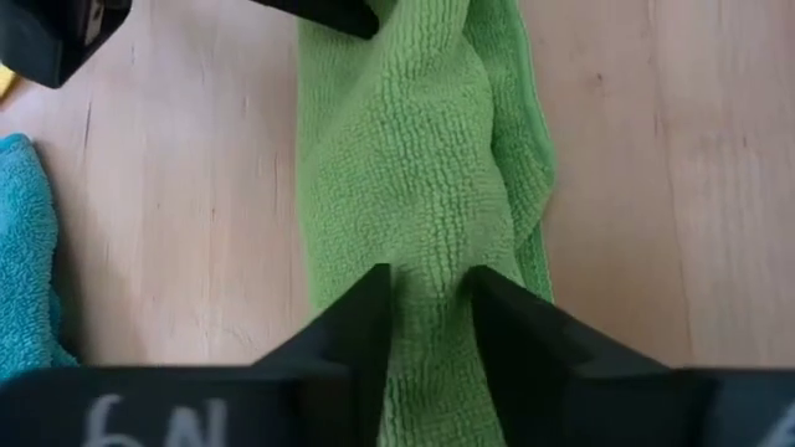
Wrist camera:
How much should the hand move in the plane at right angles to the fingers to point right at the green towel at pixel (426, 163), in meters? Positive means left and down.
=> 0.003, -0.033
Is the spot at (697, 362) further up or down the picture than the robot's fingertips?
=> down
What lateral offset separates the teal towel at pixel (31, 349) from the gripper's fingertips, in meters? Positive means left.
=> 0.179
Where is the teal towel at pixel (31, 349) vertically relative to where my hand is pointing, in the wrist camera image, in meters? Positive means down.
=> 0.062
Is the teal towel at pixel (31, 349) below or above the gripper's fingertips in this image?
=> below
